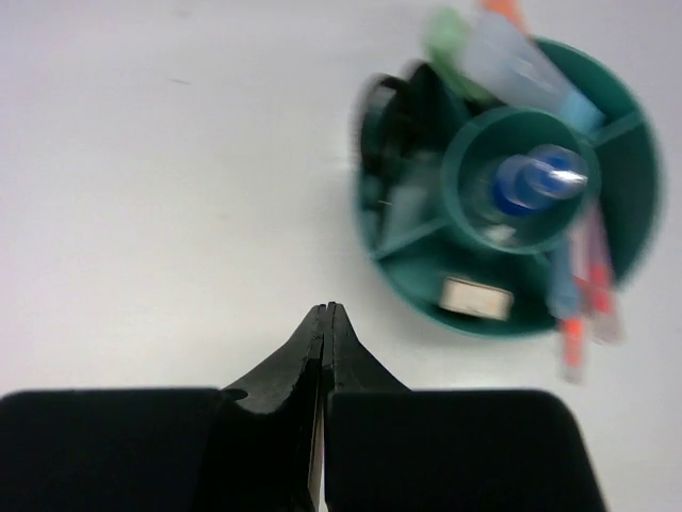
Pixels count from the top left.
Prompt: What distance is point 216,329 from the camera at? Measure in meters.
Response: Depth: 0.314 meters.

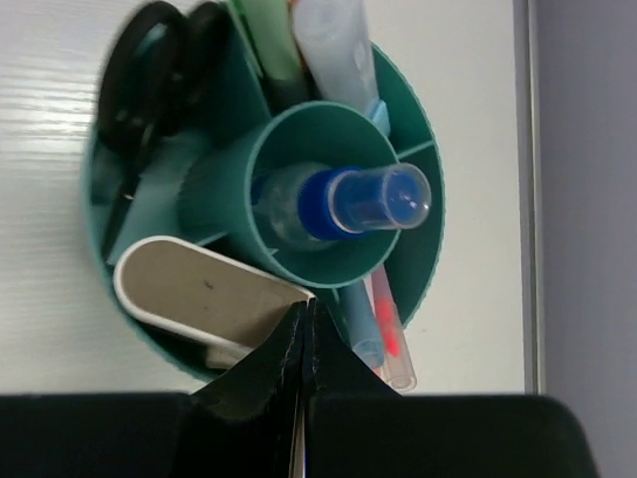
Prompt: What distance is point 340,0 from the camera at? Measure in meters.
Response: Depth: 0.127 meters.

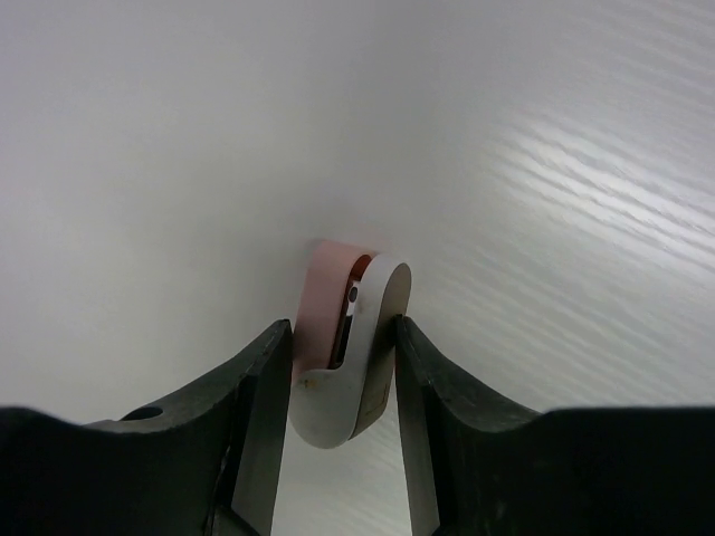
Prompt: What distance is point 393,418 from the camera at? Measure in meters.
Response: Depth: 0.164 meters.

